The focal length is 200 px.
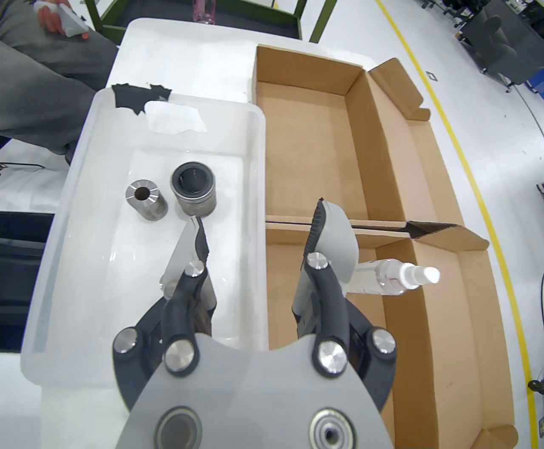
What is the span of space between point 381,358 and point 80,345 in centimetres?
30.9

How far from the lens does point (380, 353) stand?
0.06 metres

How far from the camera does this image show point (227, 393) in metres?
0.05

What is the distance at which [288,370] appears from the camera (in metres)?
0.05

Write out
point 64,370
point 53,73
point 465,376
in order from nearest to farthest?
point 64,370 < point 465,376 < point 53,73

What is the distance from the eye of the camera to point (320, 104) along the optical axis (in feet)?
1.36

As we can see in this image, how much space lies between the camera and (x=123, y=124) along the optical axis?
269mm

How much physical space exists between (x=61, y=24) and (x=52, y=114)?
21.5cm

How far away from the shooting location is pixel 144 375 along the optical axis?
0.195ft

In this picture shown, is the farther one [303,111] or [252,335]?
[303,111]

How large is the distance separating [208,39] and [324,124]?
31.2 centimetres

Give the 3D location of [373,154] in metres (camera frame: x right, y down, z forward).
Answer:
(0.191, -0.107, 0.349)

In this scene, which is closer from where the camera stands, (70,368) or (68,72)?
(70,368)

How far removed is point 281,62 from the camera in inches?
14.56

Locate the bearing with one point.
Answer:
[194, 188]

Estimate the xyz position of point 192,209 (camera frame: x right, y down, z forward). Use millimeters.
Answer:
(-94, -8, 264)

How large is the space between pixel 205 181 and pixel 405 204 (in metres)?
0.29

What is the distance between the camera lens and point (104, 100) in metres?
0.23
